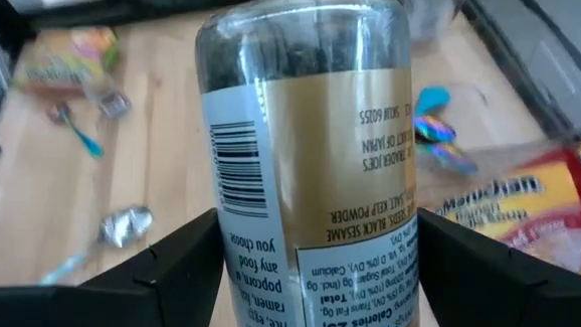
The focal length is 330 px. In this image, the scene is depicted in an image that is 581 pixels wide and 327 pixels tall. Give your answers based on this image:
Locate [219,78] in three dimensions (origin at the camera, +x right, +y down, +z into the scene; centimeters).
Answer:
(-1.6, -1.9, 7.3)

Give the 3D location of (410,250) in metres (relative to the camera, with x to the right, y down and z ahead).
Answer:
(0.031, 0.022, 0.085)

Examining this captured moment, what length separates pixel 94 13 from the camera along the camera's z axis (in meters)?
0.55

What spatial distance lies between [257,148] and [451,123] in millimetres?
405

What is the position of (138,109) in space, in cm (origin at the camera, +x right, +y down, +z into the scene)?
(-21.7, -7.7, 45.8)

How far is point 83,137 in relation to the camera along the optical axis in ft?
1.43

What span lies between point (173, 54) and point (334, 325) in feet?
1.71

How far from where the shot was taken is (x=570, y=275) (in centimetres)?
6.3

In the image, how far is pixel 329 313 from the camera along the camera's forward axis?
0.08 m

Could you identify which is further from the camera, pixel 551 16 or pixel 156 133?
pixel 551 16

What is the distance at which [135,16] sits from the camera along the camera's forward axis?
0.55 m

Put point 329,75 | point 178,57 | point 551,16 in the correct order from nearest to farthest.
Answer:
1. point 329,75
2. point 178,57
3. point 551,16

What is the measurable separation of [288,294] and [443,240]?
0.136 feet

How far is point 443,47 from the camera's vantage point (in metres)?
0.48

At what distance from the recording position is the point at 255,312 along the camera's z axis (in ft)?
0.28

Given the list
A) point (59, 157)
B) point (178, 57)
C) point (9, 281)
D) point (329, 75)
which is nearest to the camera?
point (329, 75)

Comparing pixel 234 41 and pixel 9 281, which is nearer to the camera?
pixel 234 41

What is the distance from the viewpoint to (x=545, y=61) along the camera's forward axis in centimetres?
42.1

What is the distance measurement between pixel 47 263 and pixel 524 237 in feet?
1.52

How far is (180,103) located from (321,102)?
42.9cm

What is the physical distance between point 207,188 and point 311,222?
1.090ft

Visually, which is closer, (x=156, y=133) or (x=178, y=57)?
(x=156, y=133)

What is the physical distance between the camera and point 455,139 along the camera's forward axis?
0.40 m
